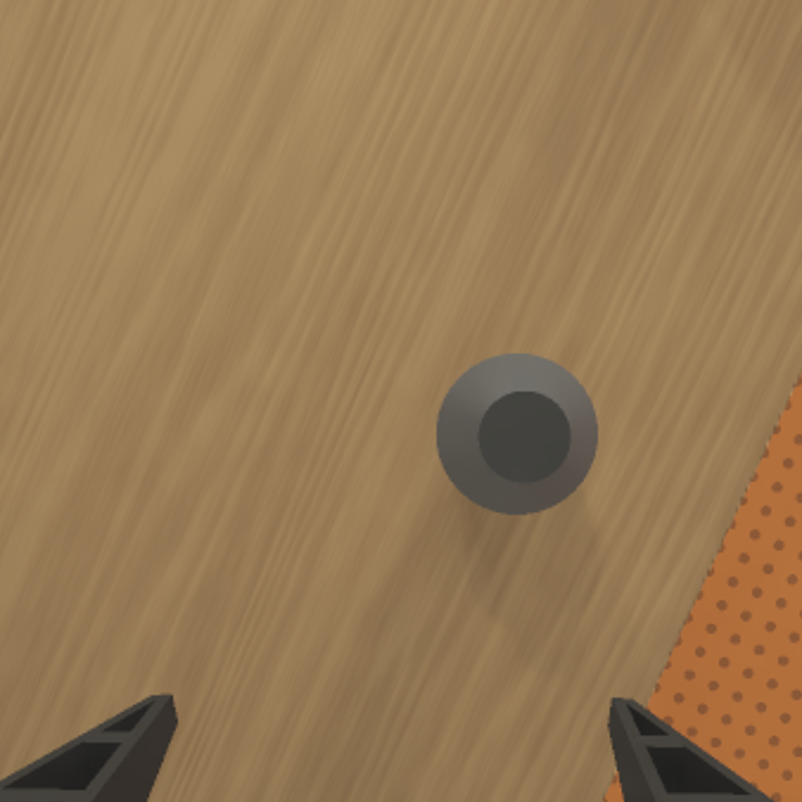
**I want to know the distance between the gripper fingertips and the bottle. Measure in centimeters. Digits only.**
10.8

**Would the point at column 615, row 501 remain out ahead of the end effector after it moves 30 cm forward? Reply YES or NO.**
NO

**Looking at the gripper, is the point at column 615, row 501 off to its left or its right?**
right

